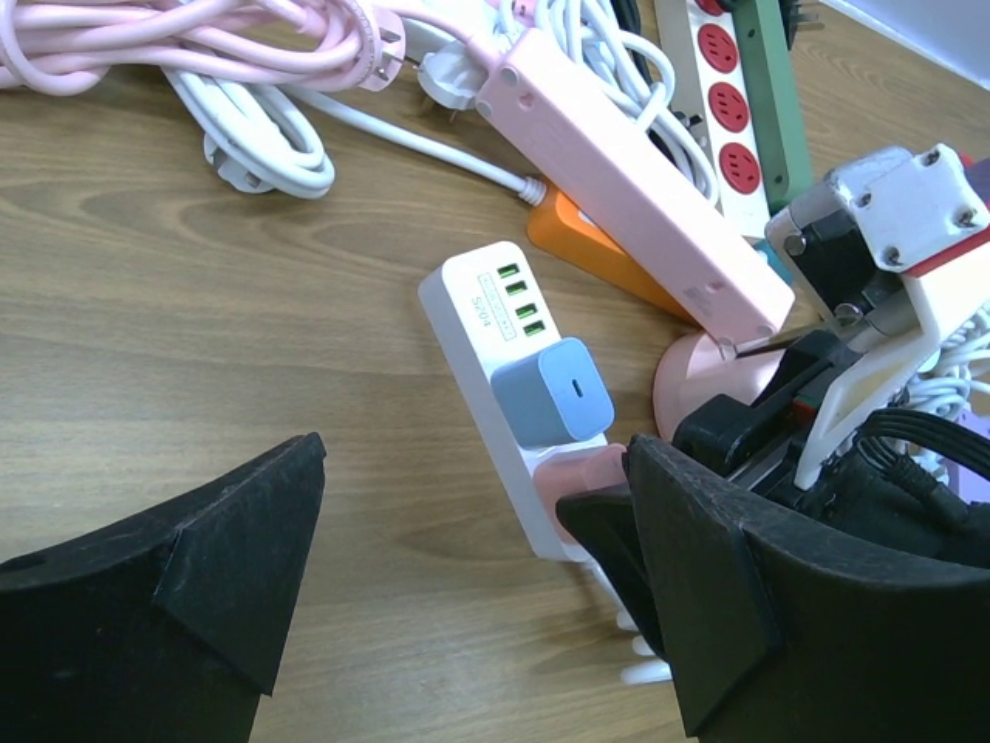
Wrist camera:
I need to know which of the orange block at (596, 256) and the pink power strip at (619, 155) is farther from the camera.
orange block
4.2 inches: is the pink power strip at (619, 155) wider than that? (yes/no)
no
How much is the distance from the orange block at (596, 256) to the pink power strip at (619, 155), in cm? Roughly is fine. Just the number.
7
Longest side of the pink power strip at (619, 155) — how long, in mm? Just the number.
194
